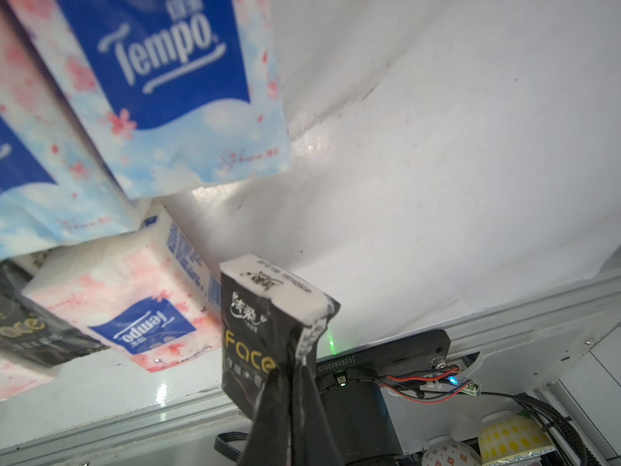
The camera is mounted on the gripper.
How far does the camera sit from the surface at column 250, row 385? Tell me briefly. Answer: The depth is 10.3 cm.
quick q: the surface at column 94, row 242 under 3.8 cm from the cam? Answer: nope
Let me know the depth of the surface at column 86, row 150. Tell me briefly. Answer: The surface at column 86, row 150 sits about 6.2 cm away.
What's the z-distance of the surface at column 289, row 443 from the camera? Tell me briefly. Answer: The surface at column 289, row 443 sits about 6.3 cm away.
distance from camera to the surface at column 218, row 312? Tell me briefly. Answer: Its depth is about 12.2 cm.
I'd like the distance from the camera to the surface at column 76, row 179. Tell me briefly. Answer: 6.4 cm or so.
is the camera less than 20 cm away from the surface at column 39, row 274 Answer: yep
